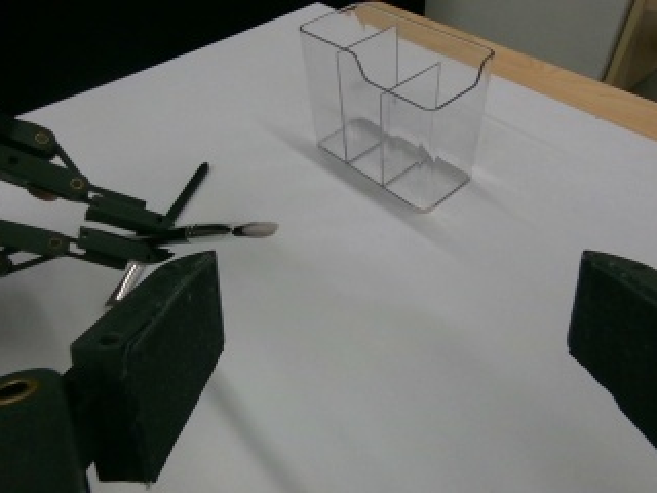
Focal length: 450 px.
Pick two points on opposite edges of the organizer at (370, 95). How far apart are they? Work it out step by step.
Real size ≈ 13.5 cm
Opposite edges: (307, 72), (478, 138)
Size in the image = √((478 − 307)² + (138 − 72)²) = 183 px
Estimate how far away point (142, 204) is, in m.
0.212
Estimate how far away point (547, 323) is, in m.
0.262
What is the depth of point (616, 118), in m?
0.425
